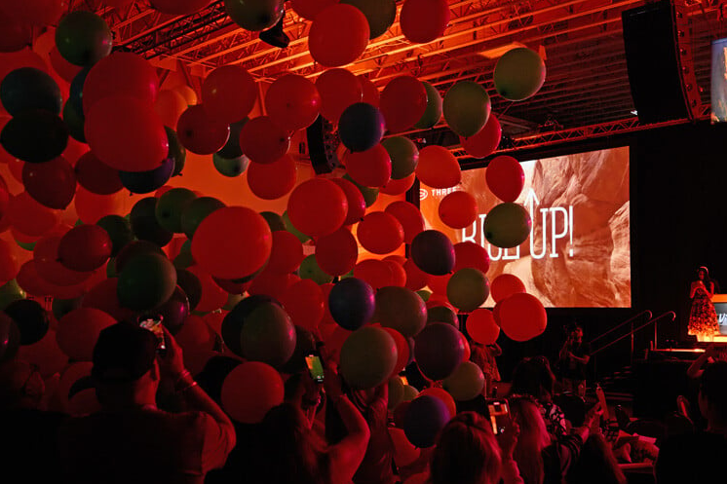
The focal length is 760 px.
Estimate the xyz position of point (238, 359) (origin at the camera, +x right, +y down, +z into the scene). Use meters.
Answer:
(-0.51, 0.49, 3.15)

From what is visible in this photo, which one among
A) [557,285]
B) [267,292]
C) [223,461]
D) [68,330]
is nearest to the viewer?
[223,461]

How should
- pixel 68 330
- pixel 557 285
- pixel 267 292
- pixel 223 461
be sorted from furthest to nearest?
pixel 557 285
pixel 267 292
pixel 68 330
pixel 223 461

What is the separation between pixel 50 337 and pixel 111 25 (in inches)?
285

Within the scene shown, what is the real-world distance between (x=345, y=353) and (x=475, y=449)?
1.02 m

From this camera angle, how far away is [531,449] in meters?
2.75

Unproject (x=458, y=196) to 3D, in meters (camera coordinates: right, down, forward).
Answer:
(0.51, -0.24, 4.00)

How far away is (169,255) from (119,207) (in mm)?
484

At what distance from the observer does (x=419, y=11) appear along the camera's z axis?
11.5ft

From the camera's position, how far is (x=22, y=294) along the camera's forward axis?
3.99m

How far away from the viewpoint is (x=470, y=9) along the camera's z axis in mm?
9642

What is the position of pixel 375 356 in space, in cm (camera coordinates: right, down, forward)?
(5, 42, 279)

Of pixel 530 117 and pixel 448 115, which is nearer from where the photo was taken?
pixel 448 115

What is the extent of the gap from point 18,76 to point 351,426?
186 cm

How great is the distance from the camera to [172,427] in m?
1.75

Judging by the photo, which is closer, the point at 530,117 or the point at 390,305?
the point at 390,305

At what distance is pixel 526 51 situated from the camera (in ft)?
11.6

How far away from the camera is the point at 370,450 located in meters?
2.73

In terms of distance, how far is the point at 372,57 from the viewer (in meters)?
10.9

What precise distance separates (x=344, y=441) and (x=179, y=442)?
1.84 ft

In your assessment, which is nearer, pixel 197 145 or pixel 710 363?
pixel 710 363

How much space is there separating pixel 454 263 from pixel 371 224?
456 millimetres

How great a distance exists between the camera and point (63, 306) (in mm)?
3548
